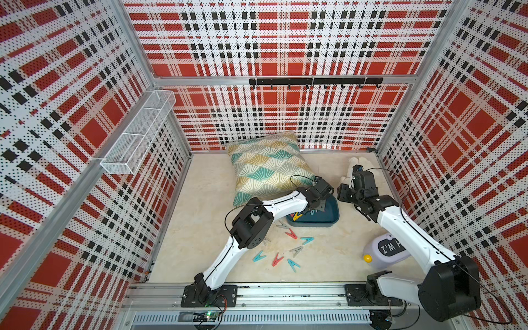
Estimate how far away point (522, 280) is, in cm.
55.2
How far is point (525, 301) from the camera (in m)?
0.55
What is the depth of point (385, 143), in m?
1.20
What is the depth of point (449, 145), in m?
0.78
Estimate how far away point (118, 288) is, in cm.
72.5
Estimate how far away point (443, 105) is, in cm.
80.6
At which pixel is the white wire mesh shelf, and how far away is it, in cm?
(127, 154), 70.6 cm
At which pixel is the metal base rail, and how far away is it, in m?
(262, 307), 0.740 m
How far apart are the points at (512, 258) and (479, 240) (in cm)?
9.4
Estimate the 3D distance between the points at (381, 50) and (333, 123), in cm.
40.3
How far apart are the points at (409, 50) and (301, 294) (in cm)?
107.7
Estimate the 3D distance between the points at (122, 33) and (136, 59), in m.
0.09
